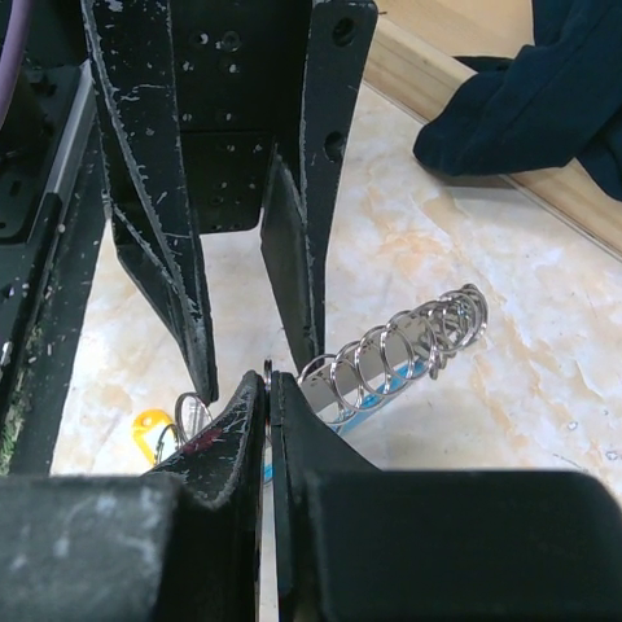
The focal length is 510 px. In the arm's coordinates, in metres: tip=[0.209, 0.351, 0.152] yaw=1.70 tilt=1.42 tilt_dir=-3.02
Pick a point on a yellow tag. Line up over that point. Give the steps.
Yellow tag: at (149, 424)
Spot straight below the gripper: (271, 492)
Offset right in the picture ≈ -0.070 m
Offset up in the picture ≈ 0.037 m
Picture right, in the arm's axes = (cos(yaw), sin(yaw)) = (cos(1.70), sin(1.70)) = (-0.129, 0.992)
Picture up, in the arm's axes = (-sin(yaw), cos(yaw)) = (-0.992, -0.129)
Move = offset right × picture right + offset up × picture up = -0.070 × (-0.129, 0.992) + 0.037 × (-0.992, -0.129) = (-0.028, -0.074) m
Target = tip + move = (0.209, 0.351) + (-0.028, -0.074) = (0.181, 0.277) m
Distance to move = √((-0.028)² + (-0.074)²) = 0.079 m
Lined up to begin with (within 0.02 m)? 0.079 ≥ 0.02, so no
